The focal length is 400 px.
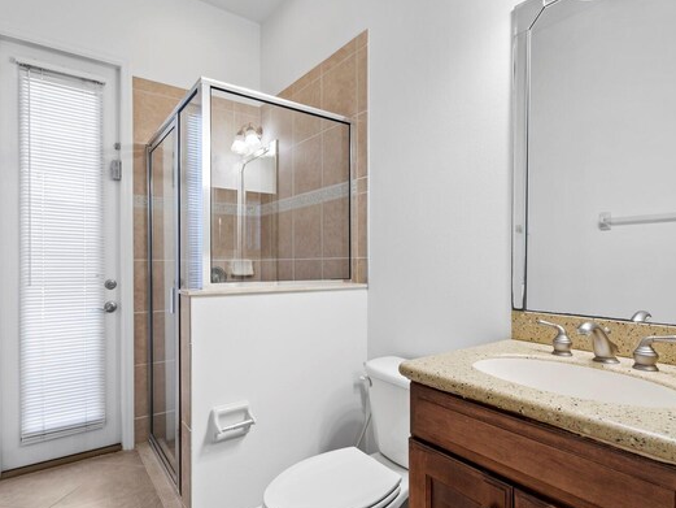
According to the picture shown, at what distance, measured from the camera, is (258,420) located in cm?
172

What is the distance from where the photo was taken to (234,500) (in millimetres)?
1655

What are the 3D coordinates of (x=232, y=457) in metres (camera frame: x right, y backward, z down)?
(-0.43, -1.65, 0.83)

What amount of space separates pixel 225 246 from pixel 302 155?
2.20 ft

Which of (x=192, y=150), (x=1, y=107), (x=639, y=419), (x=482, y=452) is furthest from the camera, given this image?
(x=1, y=107)

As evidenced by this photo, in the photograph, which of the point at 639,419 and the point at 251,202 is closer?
the point at 639,419

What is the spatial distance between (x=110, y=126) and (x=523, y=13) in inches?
91.0

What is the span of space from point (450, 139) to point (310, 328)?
1.03 meters

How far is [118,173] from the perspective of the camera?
97.0 inches

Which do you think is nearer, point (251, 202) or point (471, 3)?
point (471, 3)

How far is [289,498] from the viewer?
48.8 inches

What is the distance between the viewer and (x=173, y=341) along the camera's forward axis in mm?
1875

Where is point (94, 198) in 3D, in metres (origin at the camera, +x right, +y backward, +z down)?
(-1.44, -2.42, -0.33)

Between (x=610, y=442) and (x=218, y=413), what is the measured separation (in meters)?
1.38

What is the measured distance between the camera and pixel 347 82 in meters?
2.18

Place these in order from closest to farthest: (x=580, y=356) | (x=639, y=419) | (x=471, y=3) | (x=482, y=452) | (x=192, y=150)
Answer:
1. (x=639, y=419)
2. (x=482, y=452)
3. (x=580, y=356)
4. (x=471, y=3)
5. (x=192, y=150)

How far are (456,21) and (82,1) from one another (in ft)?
7.08

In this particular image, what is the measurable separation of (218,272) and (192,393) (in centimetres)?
49

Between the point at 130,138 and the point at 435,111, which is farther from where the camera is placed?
the point at 130,138

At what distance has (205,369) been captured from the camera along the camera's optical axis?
1.60 metres

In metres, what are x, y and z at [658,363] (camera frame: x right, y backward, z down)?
(0.84, -1.02, 0.29)

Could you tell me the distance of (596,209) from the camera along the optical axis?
1165 mm

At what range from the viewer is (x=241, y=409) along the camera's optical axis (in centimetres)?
167
